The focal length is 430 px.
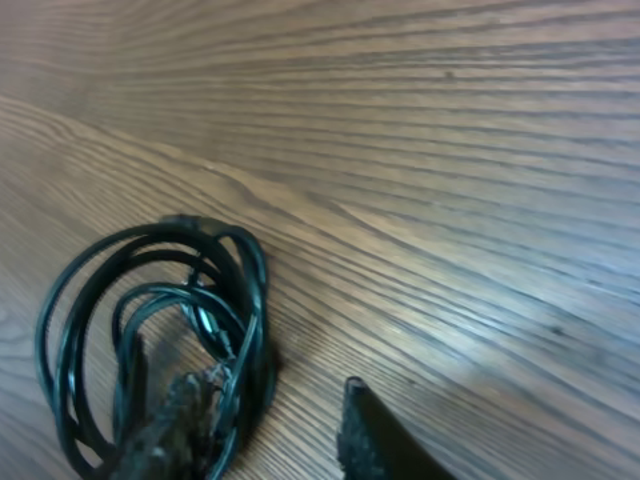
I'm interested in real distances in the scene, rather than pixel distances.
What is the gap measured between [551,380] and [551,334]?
0.016 metres

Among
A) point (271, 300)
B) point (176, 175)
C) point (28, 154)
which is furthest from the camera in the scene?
point (28, 154)

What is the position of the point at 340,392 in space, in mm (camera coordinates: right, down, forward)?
(8, 66, 188)

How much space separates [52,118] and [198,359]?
0.898ft

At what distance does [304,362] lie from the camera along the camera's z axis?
19.9 cm

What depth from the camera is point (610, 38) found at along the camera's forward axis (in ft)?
0.582

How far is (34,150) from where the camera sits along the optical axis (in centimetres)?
35.8

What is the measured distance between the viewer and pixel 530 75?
187 millimetres

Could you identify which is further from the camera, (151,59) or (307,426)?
(151,59)

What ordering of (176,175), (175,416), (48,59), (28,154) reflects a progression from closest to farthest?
(175,416) → (176,175) → (28,154) → (48,59)

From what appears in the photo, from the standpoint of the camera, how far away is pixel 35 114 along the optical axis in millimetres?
375

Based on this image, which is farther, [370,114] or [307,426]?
[370,114]

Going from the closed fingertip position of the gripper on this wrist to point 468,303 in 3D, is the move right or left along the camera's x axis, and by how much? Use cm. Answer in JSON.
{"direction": "right", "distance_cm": 6.6}

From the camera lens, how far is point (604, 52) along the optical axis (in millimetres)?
177

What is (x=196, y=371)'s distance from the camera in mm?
225

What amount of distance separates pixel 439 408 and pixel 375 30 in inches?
7.27

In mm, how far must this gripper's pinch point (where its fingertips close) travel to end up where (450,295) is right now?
104

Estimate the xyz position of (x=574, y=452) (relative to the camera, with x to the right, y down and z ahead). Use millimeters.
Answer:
(84, 70, 150)

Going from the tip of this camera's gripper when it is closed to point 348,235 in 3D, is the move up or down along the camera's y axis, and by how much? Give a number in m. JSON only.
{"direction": "up", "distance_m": 0.036}

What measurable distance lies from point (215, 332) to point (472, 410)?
0.366 ft

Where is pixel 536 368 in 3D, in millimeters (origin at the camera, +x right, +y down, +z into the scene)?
(76, 46, 160)

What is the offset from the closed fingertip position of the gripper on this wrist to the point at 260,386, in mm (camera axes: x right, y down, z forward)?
(-18, 31, 97)

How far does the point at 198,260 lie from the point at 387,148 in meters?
0.105

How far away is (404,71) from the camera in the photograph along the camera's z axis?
0.214 meters

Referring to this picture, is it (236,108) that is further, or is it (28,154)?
(28,154)

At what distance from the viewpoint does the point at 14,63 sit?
0.423 meters

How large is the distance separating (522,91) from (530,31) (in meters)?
0.028
